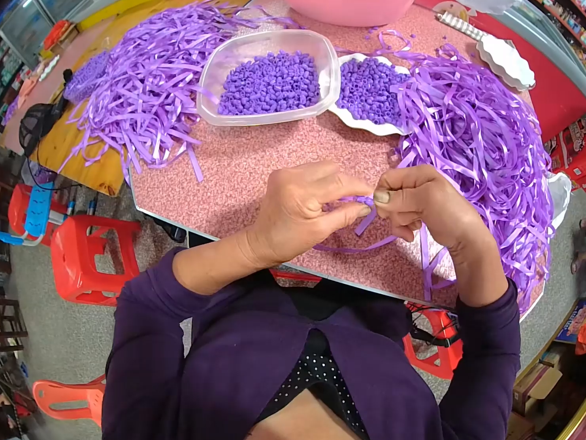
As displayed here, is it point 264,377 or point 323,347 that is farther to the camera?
point 323,347

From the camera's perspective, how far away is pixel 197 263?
0.834 ft

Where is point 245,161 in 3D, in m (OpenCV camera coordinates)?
(-0.071, -0.088, 0.354)

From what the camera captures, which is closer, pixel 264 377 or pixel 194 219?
pixel 264 377

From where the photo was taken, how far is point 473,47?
395mm

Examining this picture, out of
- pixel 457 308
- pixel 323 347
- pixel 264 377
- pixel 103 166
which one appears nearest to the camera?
pixel 264 377

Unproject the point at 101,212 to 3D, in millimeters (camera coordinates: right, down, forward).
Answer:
(-1069, -45, 1041)

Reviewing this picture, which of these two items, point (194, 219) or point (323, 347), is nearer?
point (323, 347)

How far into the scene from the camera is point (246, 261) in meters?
0.24

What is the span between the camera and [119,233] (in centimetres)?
85.6

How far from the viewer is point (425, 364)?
0.68 meters

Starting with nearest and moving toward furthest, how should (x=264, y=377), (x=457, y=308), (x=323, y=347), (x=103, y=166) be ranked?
1. (x=264, y=377)
2. (x=323, y=347)
3. (x=457, y=308)
4. (x=103, y=166)

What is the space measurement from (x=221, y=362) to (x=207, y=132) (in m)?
0.34

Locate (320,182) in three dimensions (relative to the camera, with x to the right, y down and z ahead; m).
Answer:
(0.024, -0.033, 0.210)

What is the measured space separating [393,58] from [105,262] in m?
1.45

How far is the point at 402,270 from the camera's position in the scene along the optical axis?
1.011 ft

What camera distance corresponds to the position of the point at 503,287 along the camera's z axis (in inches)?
7.96

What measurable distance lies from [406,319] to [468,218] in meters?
0.41

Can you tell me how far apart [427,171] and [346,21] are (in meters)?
0.46

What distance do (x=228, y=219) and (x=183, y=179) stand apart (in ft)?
0.34

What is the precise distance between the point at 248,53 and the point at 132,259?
3.119 feet

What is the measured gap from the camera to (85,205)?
3.435 ft

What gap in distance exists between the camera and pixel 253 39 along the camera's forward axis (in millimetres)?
403
